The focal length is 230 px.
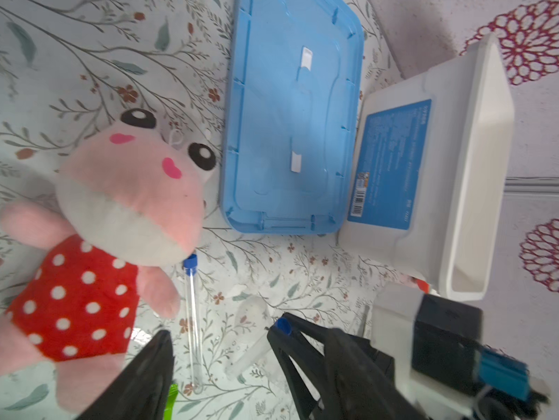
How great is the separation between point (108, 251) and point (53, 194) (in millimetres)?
82

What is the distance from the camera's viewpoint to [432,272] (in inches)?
12.62

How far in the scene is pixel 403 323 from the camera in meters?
0.13

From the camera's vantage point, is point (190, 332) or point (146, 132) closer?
point (146, 132)

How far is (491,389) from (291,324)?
0.13 meters

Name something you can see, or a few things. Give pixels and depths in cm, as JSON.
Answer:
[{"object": "pink plush", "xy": [126, 203], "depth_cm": 14.3}, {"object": "blue lid", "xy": [292, 119], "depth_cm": 33.8}]

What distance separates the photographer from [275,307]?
360 millimetres

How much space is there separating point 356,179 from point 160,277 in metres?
0.36

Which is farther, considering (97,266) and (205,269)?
(205,269)

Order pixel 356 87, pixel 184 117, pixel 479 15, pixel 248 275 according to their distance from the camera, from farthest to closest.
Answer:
pixel 479 15 → pixel 356 87 → pixel 248 275 → pixel 184 117

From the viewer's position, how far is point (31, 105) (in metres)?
0.16

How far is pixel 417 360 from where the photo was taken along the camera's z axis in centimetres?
13.2

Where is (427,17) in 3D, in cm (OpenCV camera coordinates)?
(28.3, -34.9, 49.0)

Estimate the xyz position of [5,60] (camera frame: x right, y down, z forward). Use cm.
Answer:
(-20.2, -10.4, 14.8)

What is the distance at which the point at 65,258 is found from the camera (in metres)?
0.14

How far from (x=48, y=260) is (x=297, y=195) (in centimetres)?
28.7

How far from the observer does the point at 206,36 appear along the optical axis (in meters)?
0.25

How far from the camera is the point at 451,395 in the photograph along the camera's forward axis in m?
0.12
